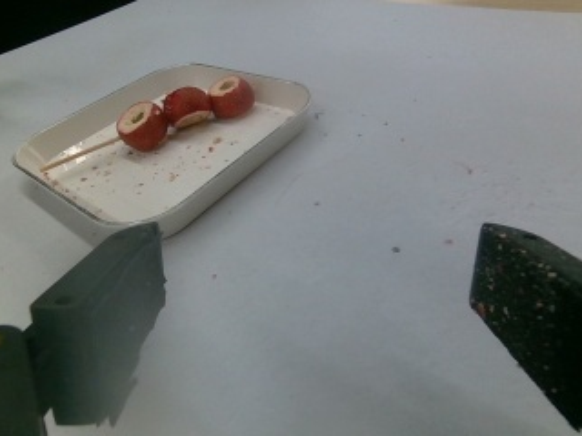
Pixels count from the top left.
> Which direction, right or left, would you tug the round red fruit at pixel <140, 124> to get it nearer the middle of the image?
Right
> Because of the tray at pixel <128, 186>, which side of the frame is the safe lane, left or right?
Right
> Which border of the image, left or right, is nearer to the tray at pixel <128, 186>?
Left
